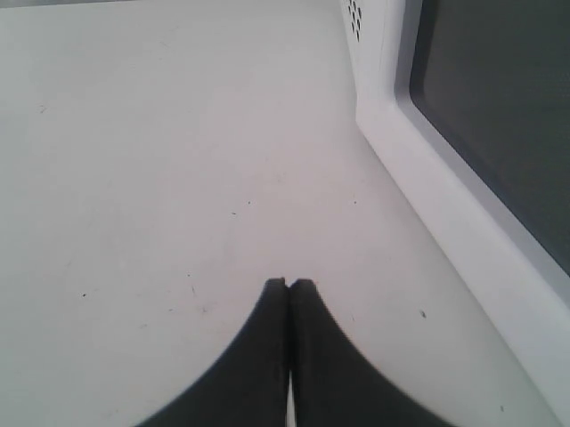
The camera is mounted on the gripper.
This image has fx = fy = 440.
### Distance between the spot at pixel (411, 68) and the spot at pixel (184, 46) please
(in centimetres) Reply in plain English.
Between the spot at pixel (411, 68) and the spot at pixel (184, 46), the distance is 34.7 centimetres.

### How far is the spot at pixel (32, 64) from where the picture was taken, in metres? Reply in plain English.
From the lens, the spot at pixel (32, 64) is about 0.538 metres away.

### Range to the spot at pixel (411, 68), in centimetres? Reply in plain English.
From the lens, the spot at pixel (411, 68) is about 29.2 centimetres away.

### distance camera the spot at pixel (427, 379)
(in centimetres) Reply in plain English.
Looking through the camera, the spot at pixel (427, 379) is about 23.1 centimetres away.

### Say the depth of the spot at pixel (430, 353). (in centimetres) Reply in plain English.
The spot at pixel (430, 353) has a depth from the camera of 24.2 centimetres.

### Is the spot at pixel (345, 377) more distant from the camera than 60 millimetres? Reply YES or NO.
YES

